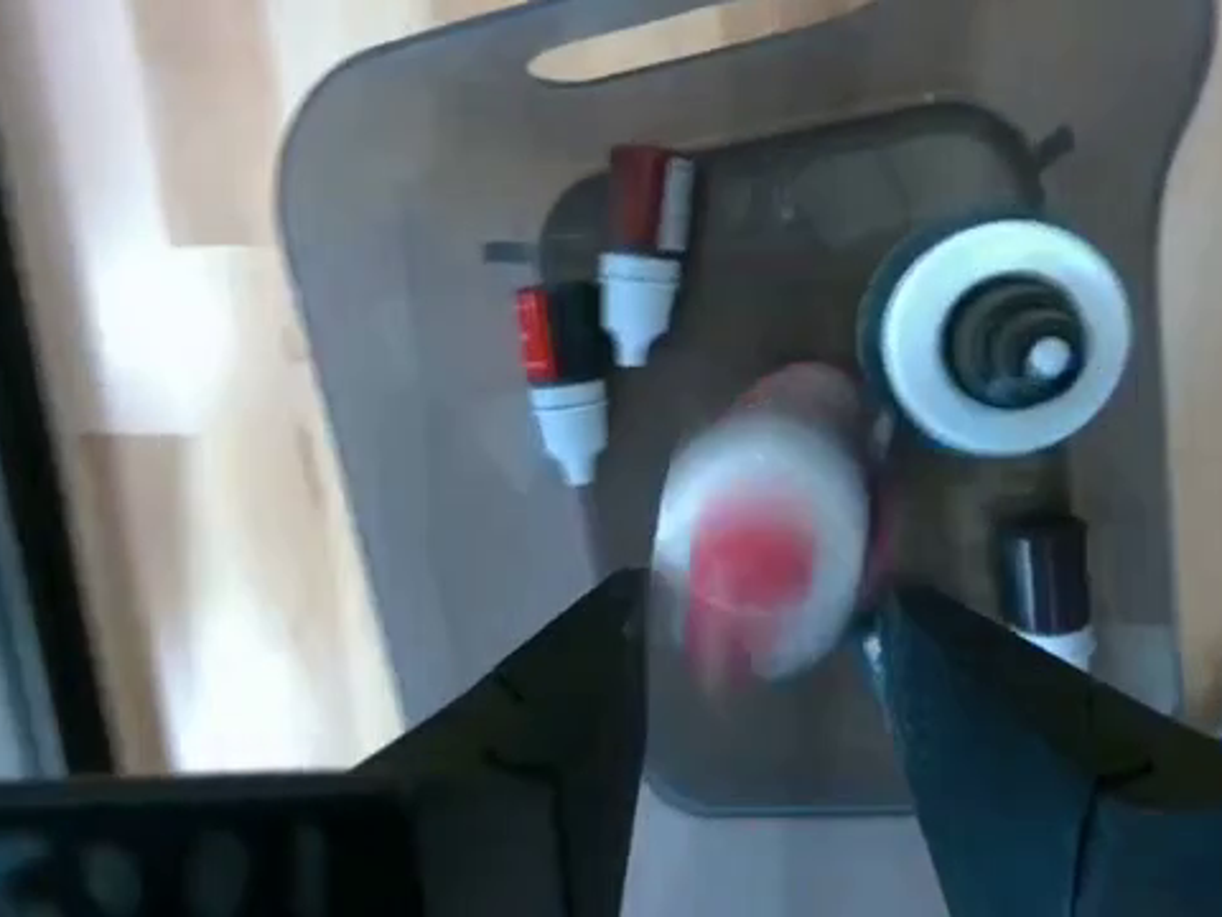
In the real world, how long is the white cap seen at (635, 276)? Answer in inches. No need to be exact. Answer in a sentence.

End to end, the white cap seen at (635, 276) spans about 1 inch.

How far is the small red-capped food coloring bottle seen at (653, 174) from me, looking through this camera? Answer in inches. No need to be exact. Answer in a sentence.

The estimated depth of the small red-capped food coloring bottle seen at (653, 174) from the camera is 7 inches.

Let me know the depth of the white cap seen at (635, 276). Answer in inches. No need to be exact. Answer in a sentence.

The distance between the lens and the white cap seen at (635, 276) is 7 inches.

